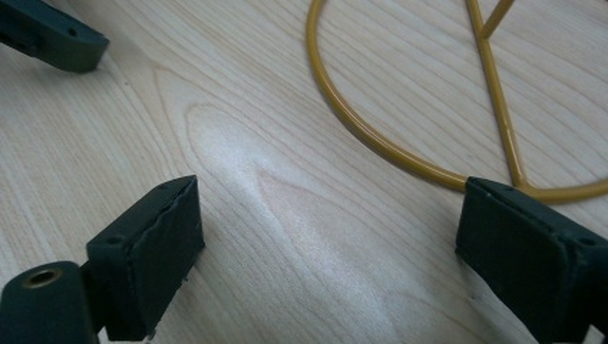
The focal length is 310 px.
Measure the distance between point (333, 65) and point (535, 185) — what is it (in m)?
0.088

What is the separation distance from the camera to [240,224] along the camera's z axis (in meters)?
0.101

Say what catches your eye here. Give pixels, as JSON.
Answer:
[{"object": "yellow ring", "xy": [373, 141]}]

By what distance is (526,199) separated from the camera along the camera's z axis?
7.2 cm

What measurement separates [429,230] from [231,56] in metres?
0.105

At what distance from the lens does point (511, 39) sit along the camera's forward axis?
0.460ft

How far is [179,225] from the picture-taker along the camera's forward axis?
7.5 centimetres

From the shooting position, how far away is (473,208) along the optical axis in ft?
0.265

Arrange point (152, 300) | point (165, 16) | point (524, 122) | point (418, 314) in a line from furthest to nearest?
point (165, 16) > point (524, 122) > point (418, 314) > point (152, 300)

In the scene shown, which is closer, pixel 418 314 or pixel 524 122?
pixel 418 314

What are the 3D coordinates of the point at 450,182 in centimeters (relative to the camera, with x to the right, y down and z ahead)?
(5.1, 0.3, 10.6)

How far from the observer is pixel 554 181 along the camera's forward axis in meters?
0.108

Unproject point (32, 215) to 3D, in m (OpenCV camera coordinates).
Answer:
(-0.090, 0.014, 0.103)

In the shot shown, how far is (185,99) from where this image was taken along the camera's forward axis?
4.89 inches

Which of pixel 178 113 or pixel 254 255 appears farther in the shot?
pixel 178 113

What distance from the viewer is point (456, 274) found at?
9.4 centimetres

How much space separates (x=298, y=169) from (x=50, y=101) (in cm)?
10.5

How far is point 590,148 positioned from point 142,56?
182mm
